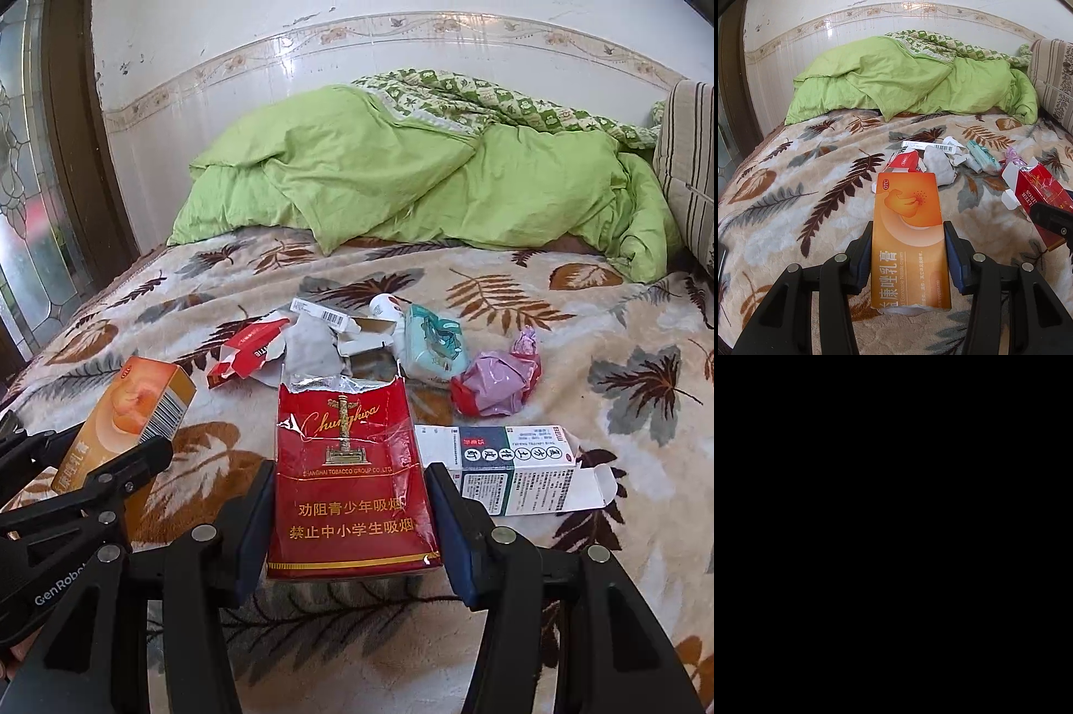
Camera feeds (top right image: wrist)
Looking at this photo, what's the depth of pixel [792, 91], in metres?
0.781 metres
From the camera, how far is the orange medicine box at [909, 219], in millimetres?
106 millimetres
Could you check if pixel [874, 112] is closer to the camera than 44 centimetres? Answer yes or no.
no
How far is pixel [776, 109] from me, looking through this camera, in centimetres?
82.9 centimetres
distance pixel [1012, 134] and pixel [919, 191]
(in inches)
17.6 inches
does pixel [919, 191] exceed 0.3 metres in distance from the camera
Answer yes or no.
no
